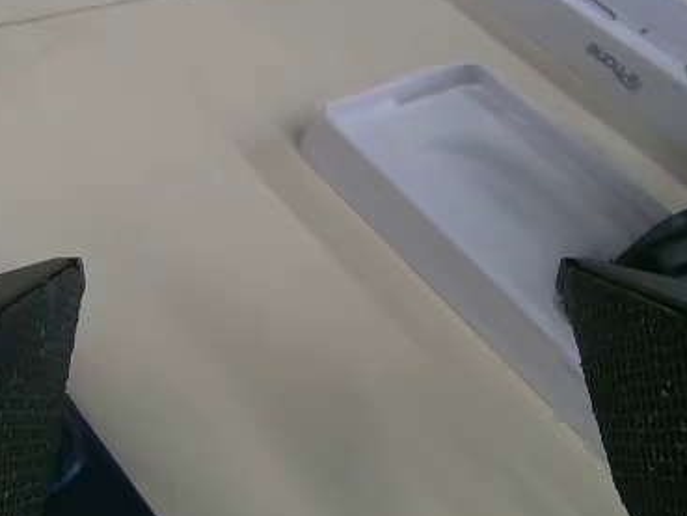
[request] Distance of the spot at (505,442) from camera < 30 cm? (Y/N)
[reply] Y
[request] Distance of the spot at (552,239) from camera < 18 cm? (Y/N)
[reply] N
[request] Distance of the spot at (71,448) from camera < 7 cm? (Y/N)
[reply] N
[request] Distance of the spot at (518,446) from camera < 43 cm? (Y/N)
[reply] Y
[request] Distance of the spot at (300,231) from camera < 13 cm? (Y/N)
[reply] N
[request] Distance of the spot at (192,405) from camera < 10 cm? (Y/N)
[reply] N
